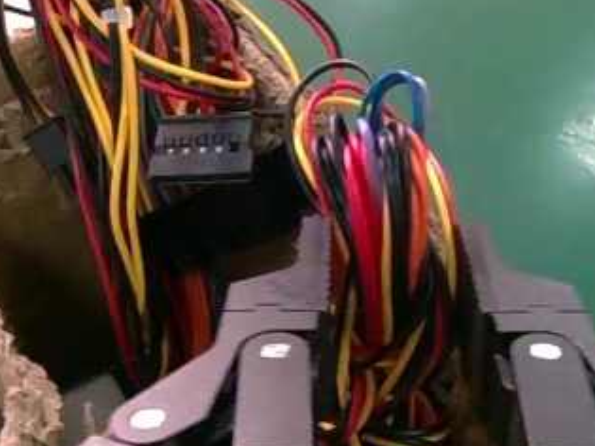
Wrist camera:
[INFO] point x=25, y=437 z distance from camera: 17.2 cm.
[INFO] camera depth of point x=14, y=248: 24.8 cm.
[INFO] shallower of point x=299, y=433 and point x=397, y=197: Point x=299, y=433.
